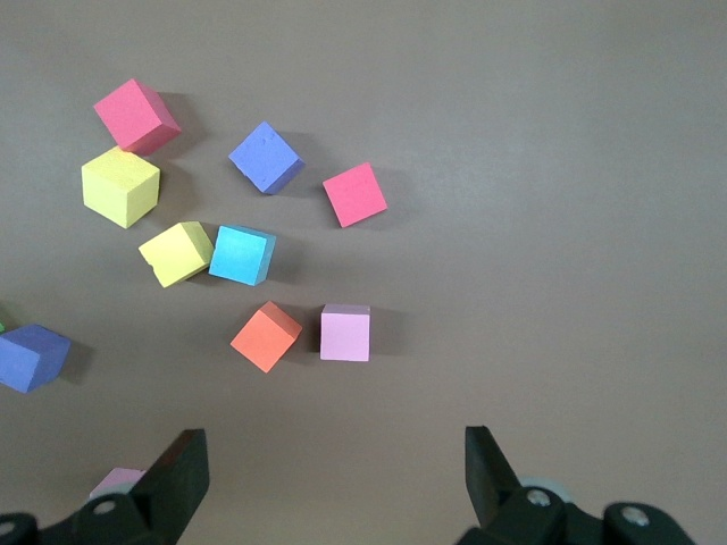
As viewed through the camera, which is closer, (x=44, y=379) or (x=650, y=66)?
(x=650, y=66)

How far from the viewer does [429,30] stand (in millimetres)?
546

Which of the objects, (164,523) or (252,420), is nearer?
(164,523)

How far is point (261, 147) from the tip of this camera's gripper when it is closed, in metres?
0.419

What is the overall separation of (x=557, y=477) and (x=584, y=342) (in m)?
0.202

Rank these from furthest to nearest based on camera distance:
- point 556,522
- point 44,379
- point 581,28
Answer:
point 44,379, point 581,28, point 556,522

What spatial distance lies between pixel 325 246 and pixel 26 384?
0.422m

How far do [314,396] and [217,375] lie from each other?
139 mm

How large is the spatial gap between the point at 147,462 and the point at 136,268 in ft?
0.939

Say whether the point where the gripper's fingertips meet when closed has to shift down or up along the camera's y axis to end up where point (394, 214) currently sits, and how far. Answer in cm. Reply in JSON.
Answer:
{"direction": "up", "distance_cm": 13.9}

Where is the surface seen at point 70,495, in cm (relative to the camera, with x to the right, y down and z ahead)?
(-43.7, 32.9, 64.6)

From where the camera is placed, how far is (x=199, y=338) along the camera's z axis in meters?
0.608

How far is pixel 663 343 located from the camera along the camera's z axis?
0.594 meters

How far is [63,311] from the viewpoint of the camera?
0.607 m

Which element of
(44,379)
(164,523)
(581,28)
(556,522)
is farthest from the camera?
(44,379)

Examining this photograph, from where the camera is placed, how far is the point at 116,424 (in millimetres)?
629

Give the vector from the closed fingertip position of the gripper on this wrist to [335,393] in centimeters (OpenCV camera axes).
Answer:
(-3.1, 10.7, 45.0)

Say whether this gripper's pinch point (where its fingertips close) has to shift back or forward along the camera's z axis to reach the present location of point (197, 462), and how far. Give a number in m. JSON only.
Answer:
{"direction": "back", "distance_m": 0.022}

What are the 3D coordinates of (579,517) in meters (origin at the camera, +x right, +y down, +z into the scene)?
(0.051, 0.058, 0.104)

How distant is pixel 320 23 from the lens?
1.796ft

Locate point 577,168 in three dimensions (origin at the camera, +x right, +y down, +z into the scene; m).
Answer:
(0.274, -0.137, 0.565)

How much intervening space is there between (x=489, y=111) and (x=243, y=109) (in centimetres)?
31.4

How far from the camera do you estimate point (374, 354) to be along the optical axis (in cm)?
60.5

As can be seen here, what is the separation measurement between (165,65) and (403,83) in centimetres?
30.7

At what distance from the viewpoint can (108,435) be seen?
632 mm

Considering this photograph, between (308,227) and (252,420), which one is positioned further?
(252,420)

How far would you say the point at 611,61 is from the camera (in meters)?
0.546
